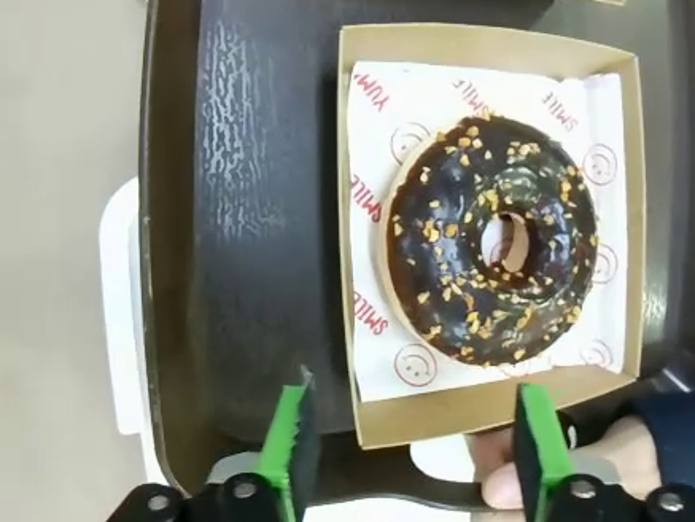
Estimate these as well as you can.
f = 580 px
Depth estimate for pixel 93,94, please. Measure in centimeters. It's roughly 37.6 cm from the lens.
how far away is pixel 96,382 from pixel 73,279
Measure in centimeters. Approximately 7.8 cm.
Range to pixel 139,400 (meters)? I'd say 0.383 m.
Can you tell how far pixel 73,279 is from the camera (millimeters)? 386 mm, roughly.
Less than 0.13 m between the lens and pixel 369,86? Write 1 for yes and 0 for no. 0
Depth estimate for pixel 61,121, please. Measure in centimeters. Its depth is about 37.1 cm.
